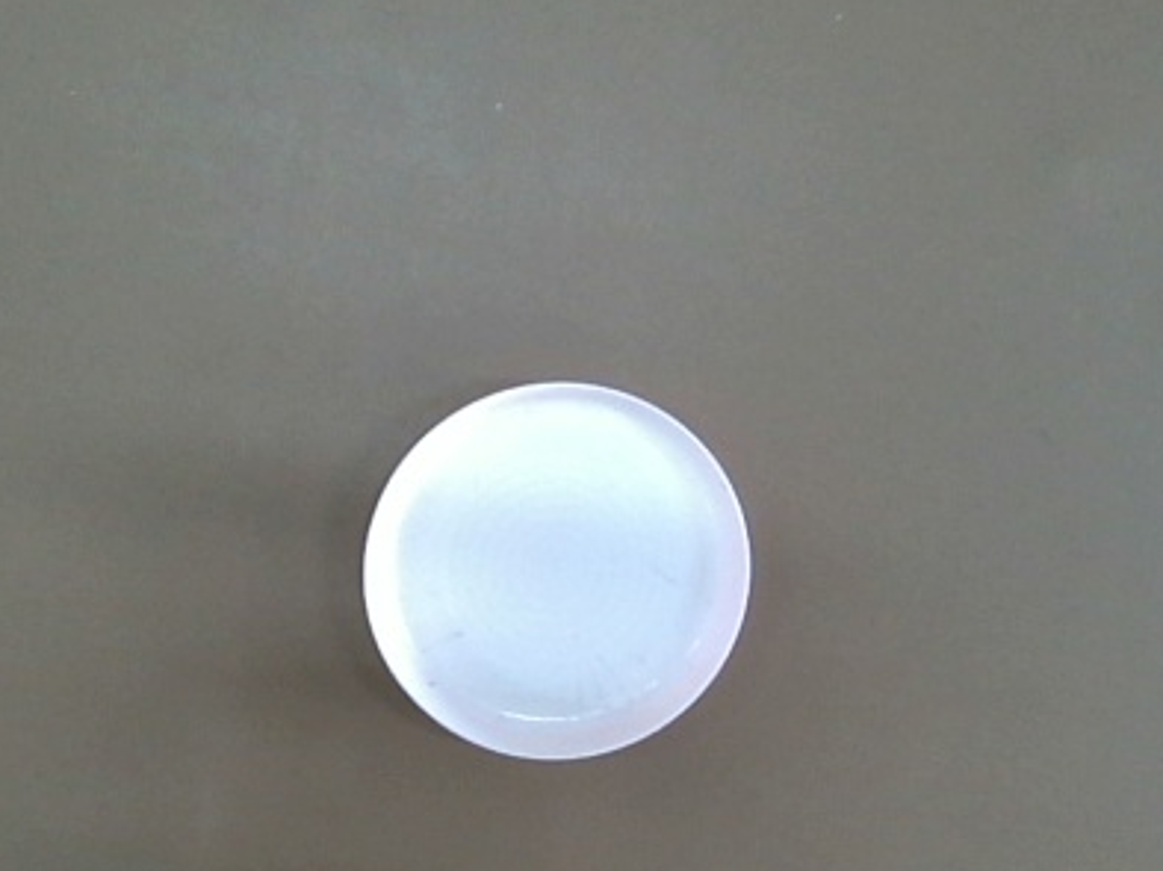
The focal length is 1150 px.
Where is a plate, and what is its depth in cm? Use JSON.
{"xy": [553, 568], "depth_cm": 56.5}
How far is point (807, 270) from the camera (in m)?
0.546
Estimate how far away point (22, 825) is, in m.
0.583
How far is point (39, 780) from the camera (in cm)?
57.9
